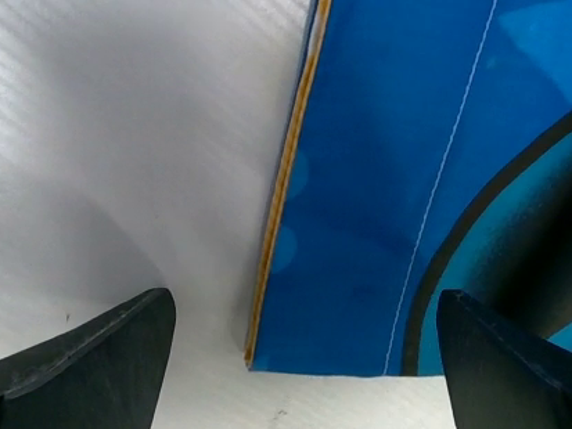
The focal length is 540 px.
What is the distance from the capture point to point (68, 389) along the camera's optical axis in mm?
91

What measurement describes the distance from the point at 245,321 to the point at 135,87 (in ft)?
0.23

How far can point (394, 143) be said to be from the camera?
13.9 cm

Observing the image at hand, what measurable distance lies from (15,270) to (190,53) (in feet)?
0.23

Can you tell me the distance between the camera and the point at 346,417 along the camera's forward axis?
0.18 m

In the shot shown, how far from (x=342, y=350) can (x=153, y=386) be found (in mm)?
59

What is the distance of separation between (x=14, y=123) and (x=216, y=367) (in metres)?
0.09

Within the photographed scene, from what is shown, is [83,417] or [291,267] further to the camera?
[291,267]

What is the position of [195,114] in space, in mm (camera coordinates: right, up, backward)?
(-21, 23, -129)

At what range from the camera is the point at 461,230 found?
0.504 ft

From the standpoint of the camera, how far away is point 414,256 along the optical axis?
0.15 metres

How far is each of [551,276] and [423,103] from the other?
6.9 centimetres

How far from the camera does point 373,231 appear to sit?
5.85 inches

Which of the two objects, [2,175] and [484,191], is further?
[484,191]

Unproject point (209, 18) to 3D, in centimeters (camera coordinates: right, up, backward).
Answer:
(-1.6, 4.3, -12.1)

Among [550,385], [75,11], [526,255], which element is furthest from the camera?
[526,255]

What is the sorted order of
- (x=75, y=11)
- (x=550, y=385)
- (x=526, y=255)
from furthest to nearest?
(x=526, y=255) → (x=75, y=11) → (x=550, y=385)

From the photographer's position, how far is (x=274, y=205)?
141mm

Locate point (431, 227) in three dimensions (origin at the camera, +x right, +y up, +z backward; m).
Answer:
(0.041, -0.004, -0.151)

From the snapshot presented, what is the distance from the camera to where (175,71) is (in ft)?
0.41

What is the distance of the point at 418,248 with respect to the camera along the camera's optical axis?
15.4 centimetres

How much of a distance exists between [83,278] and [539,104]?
0.420ft

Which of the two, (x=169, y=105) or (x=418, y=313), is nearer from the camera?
(x=169, y=105)
